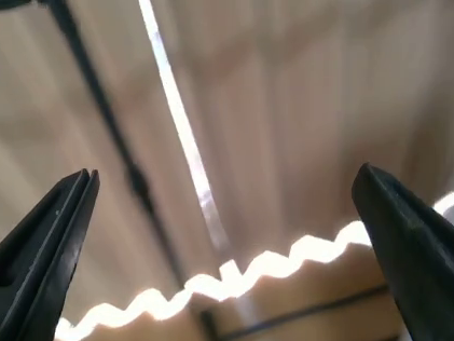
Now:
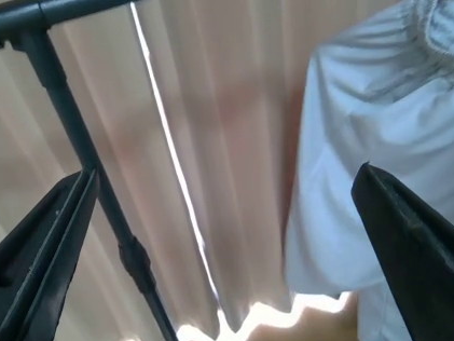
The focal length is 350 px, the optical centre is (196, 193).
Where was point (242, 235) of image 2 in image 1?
[239, 183]
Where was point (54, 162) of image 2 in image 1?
[67, 113]
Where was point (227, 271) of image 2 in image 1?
[227, 218]
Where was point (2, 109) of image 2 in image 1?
[21, 65]
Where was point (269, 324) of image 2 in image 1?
[270, 272]
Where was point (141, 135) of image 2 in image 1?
[141, 86]
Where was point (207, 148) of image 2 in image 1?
[201, 98]
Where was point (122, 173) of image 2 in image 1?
[126, 122]
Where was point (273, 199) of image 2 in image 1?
[265, 147]
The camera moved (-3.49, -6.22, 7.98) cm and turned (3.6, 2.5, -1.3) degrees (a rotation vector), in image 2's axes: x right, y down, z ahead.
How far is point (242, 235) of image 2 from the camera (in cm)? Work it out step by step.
Same point in image 1: (239, 183)
Lens distortion: small
Without the rotation = (239, 183) rotated by (-3.6, -2.5, 1.3) degrees = (224, 206)
Shift in y = 206 - 235 = -29 px
Pixels from centre = 206 - 193 = 13 px
Depth = (focal length * move down - pixels from centre * move ahead) / shift = (350 * (-6.22) - 13 * 7.98) / (-29) = (-2177 - 103.74) / (-29) = -2280.74 / (-29) = 78.6 cm
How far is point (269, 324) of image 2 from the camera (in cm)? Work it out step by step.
Same point in image 1: (270, 272)
Lens distortion: small
Without the rotation = (270, 272) rotated by (-3.6, -2.5, 1.3) degrees = (253, 296)
Shift in y = 296 - 324 = -28 px
Pixels from centre = 296 - 193 = 103 px
Depth = (focal length * move down - pixels from centre * move ahead) / shift = (350 * (-6.22) - 103 * 7.98) / (-28) = (-2177 - 821.94) / (-28) = -2998.94 / (-28) = 107.1 cm
